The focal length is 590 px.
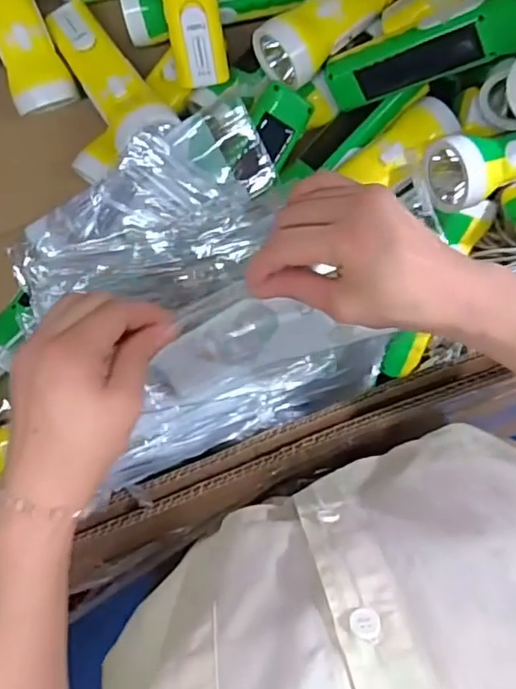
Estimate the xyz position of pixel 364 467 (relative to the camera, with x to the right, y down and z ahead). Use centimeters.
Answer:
(6.4, 7.2, 35.6)

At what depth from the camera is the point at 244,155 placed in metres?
0.454

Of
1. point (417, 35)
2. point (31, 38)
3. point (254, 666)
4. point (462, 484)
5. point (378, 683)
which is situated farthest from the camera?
point (31, 38)

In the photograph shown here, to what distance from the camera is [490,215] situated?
1.480 feet

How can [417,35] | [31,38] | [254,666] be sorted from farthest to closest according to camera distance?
1. [31,38]
2. [417,35]
3. [254,666]

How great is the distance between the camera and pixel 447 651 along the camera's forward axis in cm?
21.1

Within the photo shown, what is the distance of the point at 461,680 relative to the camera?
0.204m

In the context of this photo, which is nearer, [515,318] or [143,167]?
[515,318]

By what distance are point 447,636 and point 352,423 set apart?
215mm

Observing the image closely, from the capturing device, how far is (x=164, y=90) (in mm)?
489

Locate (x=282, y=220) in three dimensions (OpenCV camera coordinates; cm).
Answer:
(1.4, -6.9, 32.2)

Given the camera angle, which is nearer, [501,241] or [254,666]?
[254,666]

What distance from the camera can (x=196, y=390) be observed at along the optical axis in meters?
0.422

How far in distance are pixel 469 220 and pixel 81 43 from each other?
34.3cm

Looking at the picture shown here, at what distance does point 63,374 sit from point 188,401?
0.482ft

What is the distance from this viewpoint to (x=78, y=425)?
29.5cm

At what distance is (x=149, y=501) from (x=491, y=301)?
267 millimetres

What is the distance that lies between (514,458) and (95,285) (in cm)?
29.5

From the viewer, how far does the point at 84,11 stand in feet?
1.605

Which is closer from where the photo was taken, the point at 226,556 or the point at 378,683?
the point at 378,683

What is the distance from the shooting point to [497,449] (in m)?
0.337

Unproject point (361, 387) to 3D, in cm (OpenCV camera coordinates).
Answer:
(8.5, 3.3, 48.6)

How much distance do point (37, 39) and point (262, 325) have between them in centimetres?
30.6
